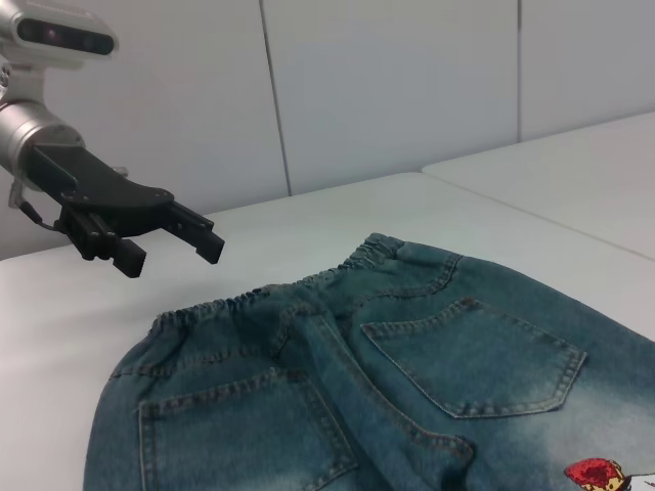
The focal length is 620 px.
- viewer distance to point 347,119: 88.1 cm
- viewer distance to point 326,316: 48.8 cm
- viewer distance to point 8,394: 47.1 cm
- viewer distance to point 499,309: 47.9 cm
